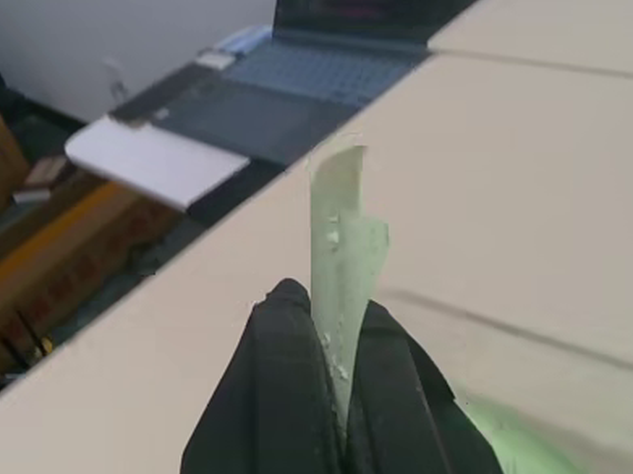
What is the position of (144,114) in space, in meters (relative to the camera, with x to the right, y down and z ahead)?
(-0.266, -0.191, 0.978)

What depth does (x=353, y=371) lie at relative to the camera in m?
0.07

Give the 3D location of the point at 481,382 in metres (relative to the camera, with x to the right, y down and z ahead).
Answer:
(0.062, 0.056, 0.249)

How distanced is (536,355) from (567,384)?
1.7cm

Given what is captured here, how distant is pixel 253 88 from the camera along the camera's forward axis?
0.95 m

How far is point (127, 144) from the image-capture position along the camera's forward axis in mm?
922

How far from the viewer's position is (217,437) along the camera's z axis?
6.6cm

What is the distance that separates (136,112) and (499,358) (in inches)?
33.61

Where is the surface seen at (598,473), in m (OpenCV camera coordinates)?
(0.088, 0.075, 0.207)

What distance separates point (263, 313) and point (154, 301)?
0.27m

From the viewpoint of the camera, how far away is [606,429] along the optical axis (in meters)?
0.22

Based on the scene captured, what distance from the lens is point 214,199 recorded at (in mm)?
754

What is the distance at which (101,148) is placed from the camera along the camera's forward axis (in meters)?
0.93

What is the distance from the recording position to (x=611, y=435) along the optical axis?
0.710ft

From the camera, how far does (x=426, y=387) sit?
7.0cm
